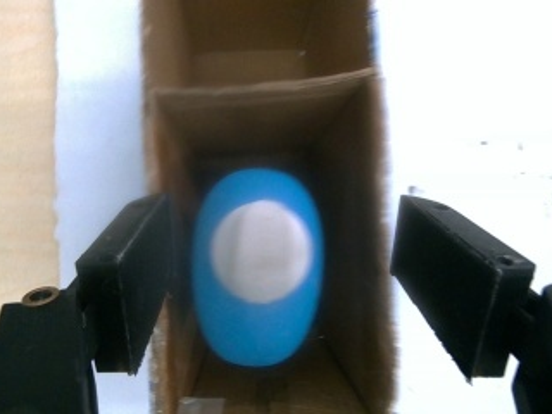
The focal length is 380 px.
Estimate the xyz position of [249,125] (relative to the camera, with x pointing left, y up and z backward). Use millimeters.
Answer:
(15, 45, -206)

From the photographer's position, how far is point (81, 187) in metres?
0.311

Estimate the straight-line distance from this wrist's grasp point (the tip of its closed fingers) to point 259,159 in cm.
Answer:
19.2

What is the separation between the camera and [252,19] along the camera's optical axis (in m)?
0.278

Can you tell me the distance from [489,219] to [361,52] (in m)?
0.226

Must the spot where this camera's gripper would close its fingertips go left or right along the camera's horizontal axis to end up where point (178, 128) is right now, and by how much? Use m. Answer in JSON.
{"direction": "left", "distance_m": 0.052}

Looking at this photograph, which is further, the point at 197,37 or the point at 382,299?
the point at 197,37

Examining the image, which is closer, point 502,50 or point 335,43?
point 335,43

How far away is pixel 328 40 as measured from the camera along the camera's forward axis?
237 mm

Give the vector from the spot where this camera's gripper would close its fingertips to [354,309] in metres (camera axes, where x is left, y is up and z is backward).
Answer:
(-0.038, -0.044, -0.077)

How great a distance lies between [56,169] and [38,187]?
2.9 centimetres

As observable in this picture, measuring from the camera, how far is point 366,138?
0.168 m

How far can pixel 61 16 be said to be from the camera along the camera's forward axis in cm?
32.3

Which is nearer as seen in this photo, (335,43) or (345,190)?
(345,190)

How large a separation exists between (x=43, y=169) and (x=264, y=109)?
24.9 centimetres

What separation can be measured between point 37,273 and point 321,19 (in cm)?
31.2

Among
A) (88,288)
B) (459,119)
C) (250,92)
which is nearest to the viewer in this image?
(88,288)

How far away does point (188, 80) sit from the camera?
0.287 metres

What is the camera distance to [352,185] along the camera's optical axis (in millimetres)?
190

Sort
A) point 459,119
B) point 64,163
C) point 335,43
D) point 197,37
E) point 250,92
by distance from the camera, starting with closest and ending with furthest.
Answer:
1. point 250,92
2. point 335,43
3. point 197,37
4. point 64,163
5. point 459,119

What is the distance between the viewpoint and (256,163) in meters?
0.301

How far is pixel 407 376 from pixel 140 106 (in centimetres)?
32.4

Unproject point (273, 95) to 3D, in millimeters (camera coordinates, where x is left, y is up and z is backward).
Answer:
(1, 48, -162)

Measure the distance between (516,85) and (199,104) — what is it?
30.9cm

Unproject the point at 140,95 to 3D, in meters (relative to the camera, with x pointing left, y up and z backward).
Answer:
(0.119, 0.098, -0.320)

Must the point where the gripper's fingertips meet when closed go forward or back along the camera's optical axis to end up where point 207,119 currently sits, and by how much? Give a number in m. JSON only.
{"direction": "forward", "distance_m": 0.073}

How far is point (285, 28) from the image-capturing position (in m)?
0.295
